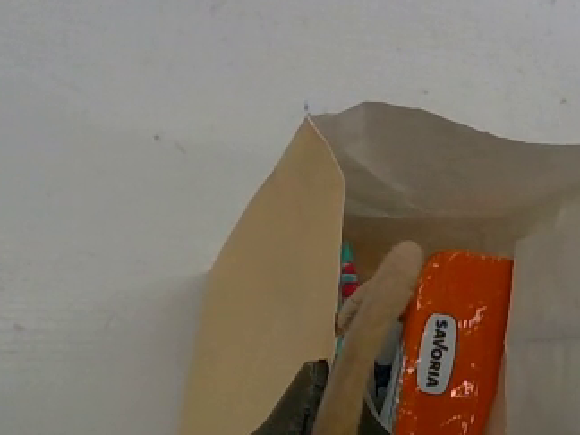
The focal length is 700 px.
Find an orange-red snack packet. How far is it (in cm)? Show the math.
Location: (457, 312)
Opposite edges: (401, 367), (497, 381)
Apparent size = sqrt((497 - 401)^2 + (381 - 367)^2) = 97 px
Physical size: about 2.7 cm
Depth = focal length * physical size / apparent size = 700 * 2.7 / 97 = 19.5 cm
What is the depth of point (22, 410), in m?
0.295
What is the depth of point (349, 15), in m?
0.386
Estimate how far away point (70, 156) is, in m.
0.323
